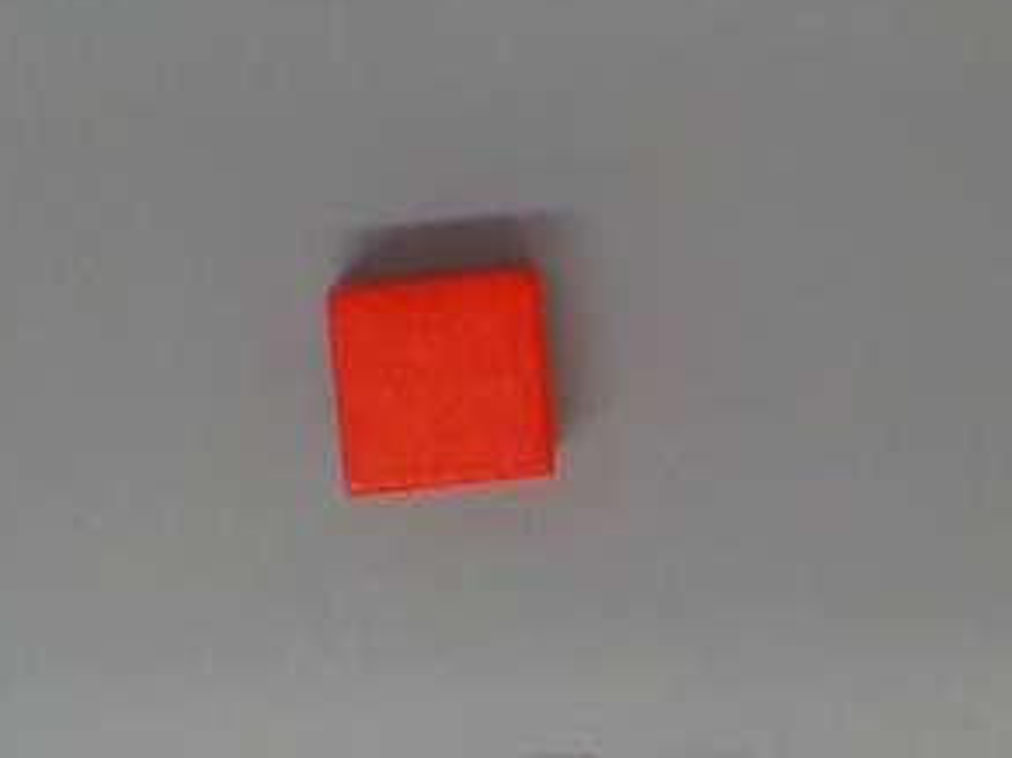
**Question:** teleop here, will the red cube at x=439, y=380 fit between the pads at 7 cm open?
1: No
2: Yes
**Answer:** 2

